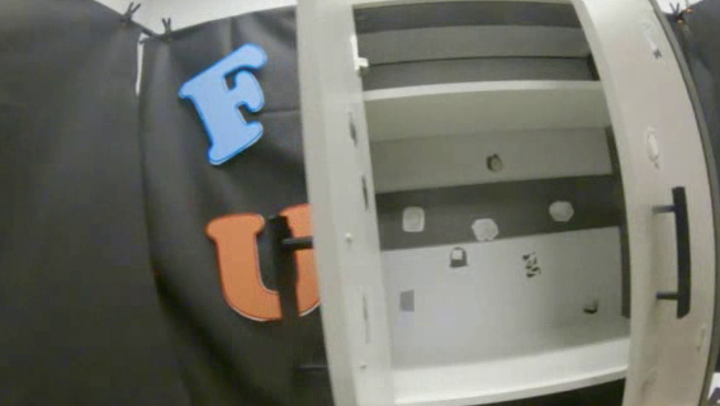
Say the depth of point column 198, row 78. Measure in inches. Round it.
Approx. 40 in.

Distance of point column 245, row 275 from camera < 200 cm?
Yes.

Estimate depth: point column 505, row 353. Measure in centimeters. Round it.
Approx. 59 cm.

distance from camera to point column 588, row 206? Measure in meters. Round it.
Approx. 0.68 m.

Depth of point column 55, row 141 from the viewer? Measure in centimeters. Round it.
Approx. 68 cm.

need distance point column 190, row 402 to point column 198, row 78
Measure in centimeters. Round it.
Approx. 105 cm.

